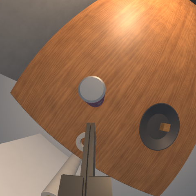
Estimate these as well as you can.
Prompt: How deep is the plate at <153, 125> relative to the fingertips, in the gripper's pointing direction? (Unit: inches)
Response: 6.4 in

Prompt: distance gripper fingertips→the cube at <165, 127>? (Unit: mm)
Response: 286 mm

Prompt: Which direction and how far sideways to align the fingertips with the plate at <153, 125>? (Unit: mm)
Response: right: 176 mm

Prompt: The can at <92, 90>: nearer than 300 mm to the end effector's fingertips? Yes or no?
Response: yes

